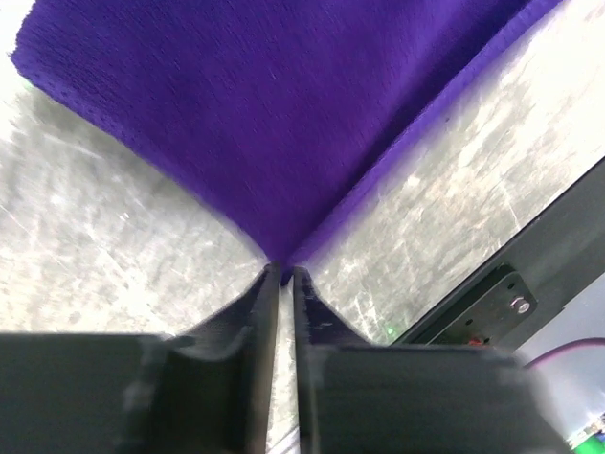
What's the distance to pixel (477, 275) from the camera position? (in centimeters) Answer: 26.7cm
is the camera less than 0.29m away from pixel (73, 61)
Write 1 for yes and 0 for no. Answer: 1
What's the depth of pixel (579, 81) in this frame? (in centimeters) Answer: 20.6cm
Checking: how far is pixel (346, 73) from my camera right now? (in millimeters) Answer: 156mm
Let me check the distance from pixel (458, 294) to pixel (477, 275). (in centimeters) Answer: 1.9cm
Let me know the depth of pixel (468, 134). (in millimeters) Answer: 199mm
